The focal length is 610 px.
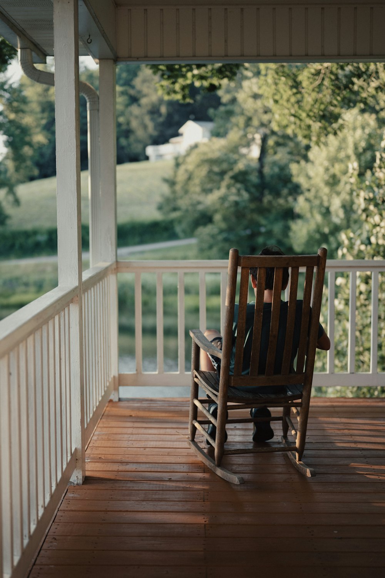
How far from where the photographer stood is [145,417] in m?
4.06

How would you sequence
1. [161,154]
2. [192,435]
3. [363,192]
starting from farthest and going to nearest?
[161,154]
[363,192]
[192,435]

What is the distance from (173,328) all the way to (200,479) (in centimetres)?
1392

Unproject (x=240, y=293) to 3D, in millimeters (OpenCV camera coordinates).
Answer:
(226, 21, 2857)

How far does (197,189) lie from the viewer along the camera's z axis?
18547 mm

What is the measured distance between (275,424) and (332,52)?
2.60 m

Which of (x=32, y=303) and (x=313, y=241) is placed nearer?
(x=32, y=303)

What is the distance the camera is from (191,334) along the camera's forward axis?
3291 millimetres

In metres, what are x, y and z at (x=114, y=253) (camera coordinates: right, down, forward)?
(-0.57, -0.26, 4.42)

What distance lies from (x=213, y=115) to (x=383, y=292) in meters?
12.2

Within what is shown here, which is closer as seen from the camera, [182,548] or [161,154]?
[182,548]

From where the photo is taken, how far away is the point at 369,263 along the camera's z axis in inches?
174

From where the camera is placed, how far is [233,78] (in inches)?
268

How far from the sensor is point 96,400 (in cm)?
377

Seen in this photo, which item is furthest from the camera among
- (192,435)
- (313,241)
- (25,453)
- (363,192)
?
(313,241)

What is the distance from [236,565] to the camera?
2.27m

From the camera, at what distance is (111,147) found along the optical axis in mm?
4352

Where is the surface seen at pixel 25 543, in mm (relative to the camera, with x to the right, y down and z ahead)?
(-599, 910, 2174)

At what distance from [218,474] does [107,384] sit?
139cm

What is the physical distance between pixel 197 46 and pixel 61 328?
2511mm

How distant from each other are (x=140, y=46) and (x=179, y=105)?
54.0ft

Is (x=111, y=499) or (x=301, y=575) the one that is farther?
(x=111, y=499)

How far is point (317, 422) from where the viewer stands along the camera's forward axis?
3.96m
